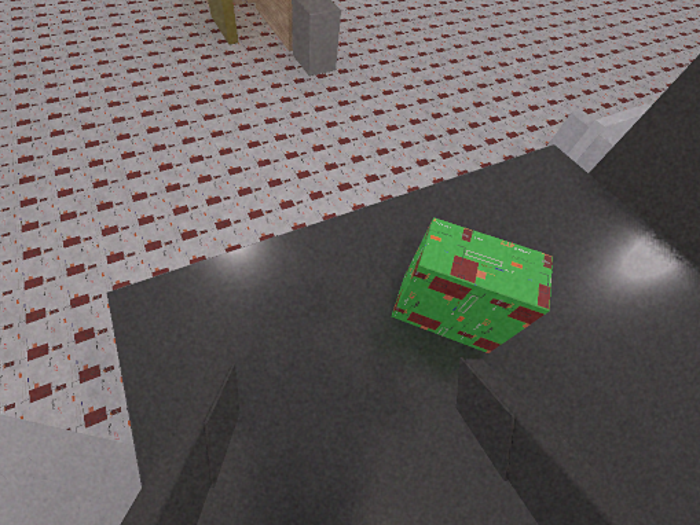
(1) Range to the box at (473,286) (centimeters)? Reply in plain English.
Solution: 26.1 cm.
(2) Estimate the camera's range to the spot at pixel (638,458). Answer in centimeters. Reply in plain English.
Solution: I'd estimate 29.9 cm.
(3) Is it more than 400 cm from the camera to the spot at pixel (455,165)?
Solution: Nope.
(4) I'd like the distance from the camera to the spot at pixel (567,212). Answer in centimeters. Reply in plain English.
Solution: It's 44.8 cm away.
(5) Depth ordering question: the spot at pixel (399,327) in front of the spot at pixel (50,294) relative to the camera?
Solution: Yep.
